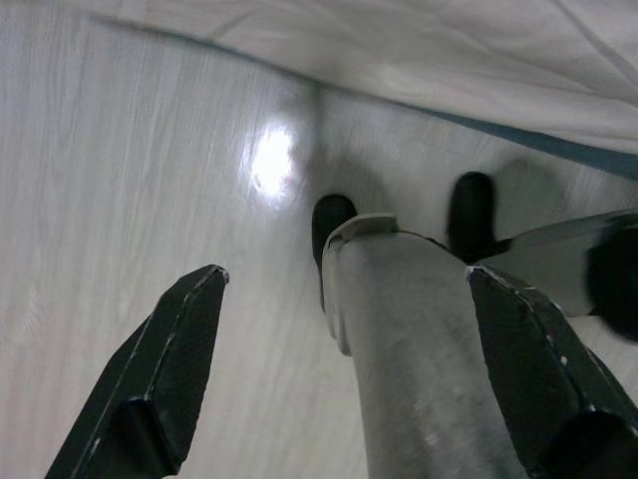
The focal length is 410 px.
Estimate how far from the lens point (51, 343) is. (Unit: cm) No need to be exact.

Maybe 61 centimetres.

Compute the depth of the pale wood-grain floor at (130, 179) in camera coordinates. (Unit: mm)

The depth is 571 millimetres.

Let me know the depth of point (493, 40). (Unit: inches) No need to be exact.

Roughly 8 inches.

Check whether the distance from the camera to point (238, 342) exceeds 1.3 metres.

No.

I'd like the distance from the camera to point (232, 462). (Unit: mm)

669 millimetres, roughly.

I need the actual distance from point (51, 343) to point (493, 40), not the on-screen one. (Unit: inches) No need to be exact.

Roughly 28 inches.

